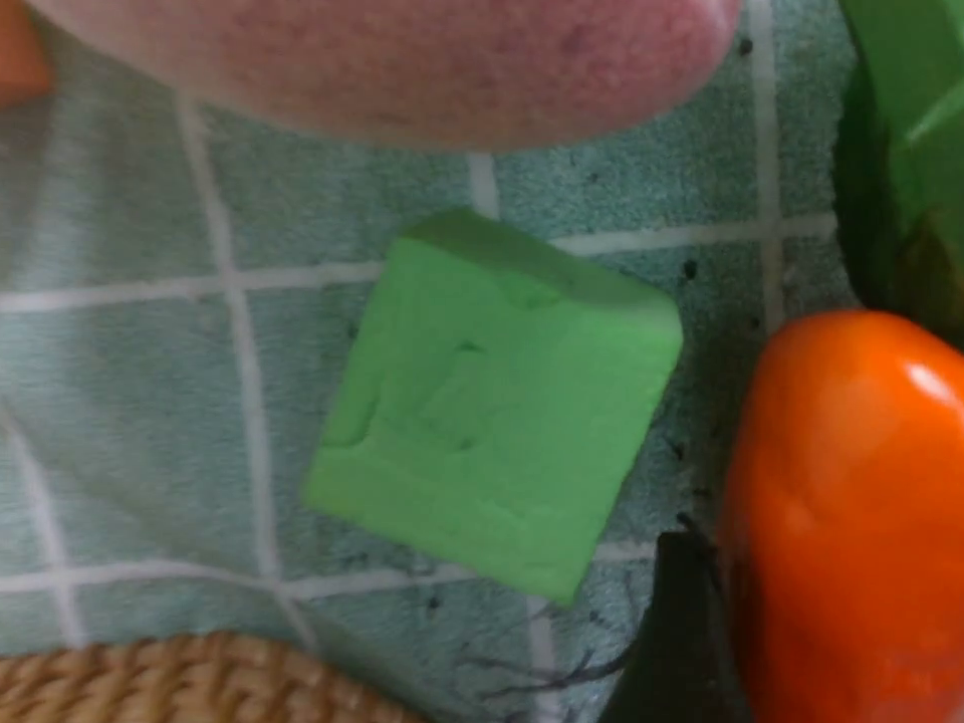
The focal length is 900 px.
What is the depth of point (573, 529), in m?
0.10
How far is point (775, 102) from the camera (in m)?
0.12
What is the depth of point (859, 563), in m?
0.10
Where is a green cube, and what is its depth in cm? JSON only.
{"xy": [494, 403], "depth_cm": 10.1}
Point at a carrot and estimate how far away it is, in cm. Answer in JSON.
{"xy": [896, 513], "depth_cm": 9.7}
